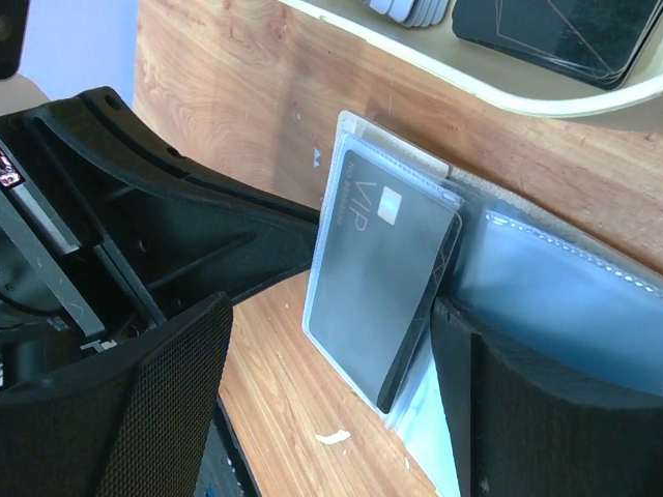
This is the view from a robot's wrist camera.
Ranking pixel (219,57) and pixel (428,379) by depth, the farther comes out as pixel (219,57).
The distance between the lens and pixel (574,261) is 10 cm.
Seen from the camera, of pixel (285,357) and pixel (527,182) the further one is pixel (285,357).
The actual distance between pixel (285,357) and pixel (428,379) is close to 12 cm.
